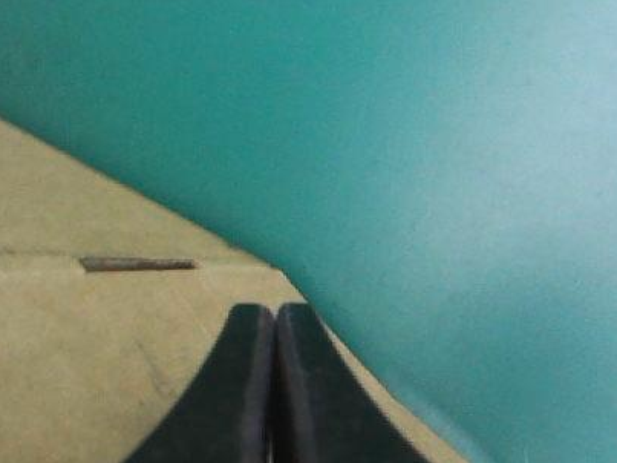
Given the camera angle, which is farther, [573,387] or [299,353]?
[573,387]

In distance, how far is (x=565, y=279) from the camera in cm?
26.2

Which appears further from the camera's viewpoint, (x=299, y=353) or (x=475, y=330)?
(x=475, y=330)

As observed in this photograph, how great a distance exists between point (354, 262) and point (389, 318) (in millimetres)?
23

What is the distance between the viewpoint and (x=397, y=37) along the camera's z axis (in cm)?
28.4

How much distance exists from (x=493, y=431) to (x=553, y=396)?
0.023 metres

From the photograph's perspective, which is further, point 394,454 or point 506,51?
point 506,51

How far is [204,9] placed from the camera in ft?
1.017

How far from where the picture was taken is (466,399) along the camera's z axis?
0.886 ft

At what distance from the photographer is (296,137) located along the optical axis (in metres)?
0.294

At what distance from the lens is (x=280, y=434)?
10.0 cm

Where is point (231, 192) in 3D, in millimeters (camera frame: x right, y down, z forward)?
(-31, -16, 301)

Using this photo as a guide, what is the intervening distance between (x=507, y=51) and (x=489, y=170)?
4.3 cm

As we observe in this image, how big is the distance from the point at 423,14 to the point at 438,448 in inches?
6.05

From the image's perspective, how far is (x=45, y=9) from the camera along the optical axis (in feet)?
1.101

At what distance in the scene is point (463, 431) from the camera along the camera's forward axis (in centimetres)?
27.0

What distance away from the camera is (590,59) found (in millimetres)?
262

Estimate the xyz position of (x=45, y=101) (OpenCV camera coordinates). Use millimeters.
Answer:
(-118, -58, 331)

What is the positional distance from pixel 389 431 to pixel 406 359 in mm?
194

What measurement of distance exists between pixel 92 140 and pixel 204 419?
25.7 centimetres

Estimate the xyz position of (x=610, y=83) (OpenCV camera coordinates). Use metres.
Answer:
(0.102, -0.050, 0.260)
